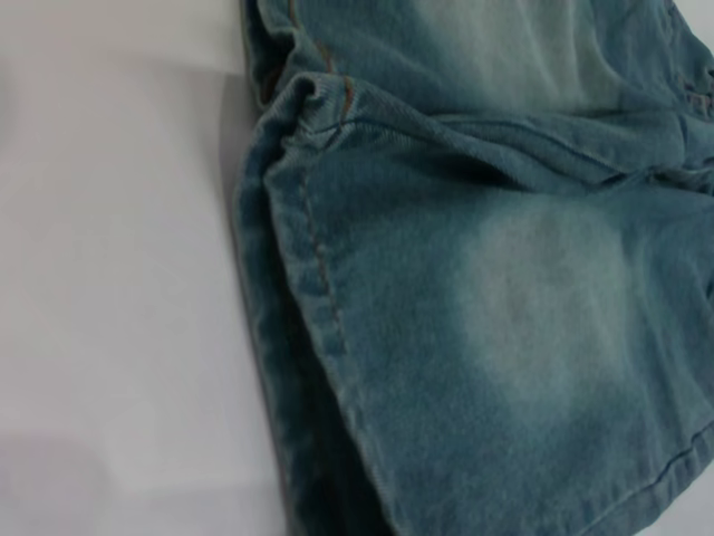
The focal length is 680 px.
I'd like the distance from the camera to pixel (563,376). Looking through the camera, pixel (563,376) is about 26.6 centimetres away.
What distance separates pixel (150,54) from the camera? In this image, the depth of pixel (150,54) is roughly 15.8 centimetres.
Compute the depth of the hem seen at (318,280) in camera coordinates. From where the picture was taken, the hem seen at (318,280) is about 17.5 centimetres away.
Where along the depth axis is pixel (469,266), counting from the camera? The camera's distance to pixel (469,266) comes out to 23.3 centimetres.
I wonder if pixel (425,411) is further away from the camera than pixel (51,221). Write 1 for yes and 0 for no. 1
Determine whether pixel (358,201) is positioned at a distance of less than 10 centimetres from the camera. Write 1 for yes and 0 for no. 0
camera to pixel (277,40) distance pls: In this image, the depth of pixel (277,40) is roughly 18.5 centimetres.
